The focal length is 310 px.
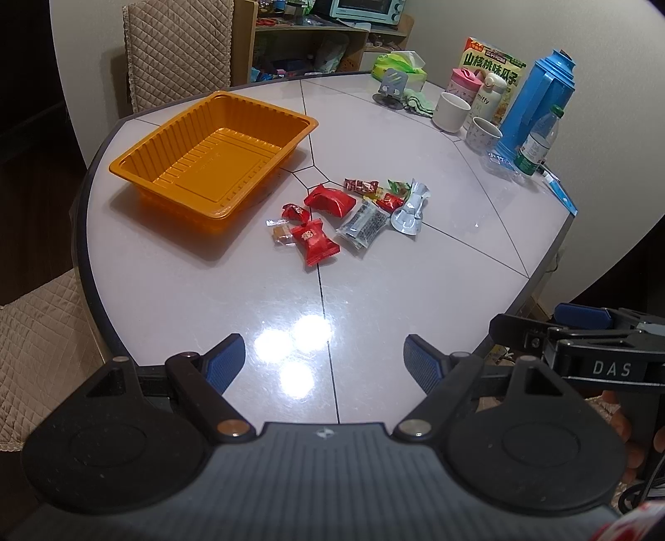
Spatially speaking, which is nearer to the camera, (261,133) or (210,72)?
(261,133)

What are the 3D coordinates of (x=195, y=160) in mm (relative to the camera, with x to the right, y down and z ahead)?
(-219, -173, 469)

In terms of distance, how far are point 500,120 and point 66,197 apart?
77.02 inches

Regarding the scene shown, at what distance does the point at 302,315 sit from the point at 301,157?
30.0 centimetres

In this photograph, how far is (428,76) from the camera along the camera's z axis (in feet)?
4.40

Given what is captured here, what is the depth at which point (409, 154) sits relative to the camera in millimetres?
605

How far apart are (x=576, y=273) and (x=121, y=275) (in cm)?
168.0

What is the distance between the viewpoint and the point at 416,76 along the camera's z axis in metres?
0.76

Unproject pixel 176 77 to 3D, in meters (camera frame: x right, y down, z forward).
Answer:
(-0.593, -0.741, 0.967)

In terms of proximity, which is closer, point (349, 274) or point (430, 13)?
point (349, 274)

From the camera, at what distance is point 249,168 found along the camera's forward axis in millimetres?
480

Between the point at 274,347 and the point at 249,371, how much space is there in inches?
1.57

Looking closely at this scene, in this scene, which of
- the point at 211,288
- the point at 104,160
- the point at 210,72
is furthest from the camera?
the point at 210,72

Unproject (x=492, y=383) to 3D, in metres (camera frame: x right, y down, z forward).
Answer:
(0.053, 0.038, 0.083)

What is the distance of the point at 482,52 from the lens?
0.67 metres

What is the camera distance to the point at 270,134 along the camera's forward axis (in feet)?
1.70

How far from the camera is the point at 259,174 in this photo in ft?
1.25

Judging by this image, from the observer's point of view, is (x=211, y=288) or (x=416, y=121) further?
(x=416, y=121)

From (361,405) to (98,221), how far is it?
0.44m

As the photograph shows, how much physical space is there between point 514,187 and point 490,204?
15.4 cm

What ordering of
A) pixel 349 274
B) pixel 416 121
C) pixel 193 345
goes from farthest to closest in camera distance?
pixel 416 121, pixel 349 274, pixel 193 345

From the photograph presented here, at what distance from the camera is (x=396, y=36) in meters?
1.31

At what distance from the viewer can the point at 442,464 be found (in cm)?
4.8
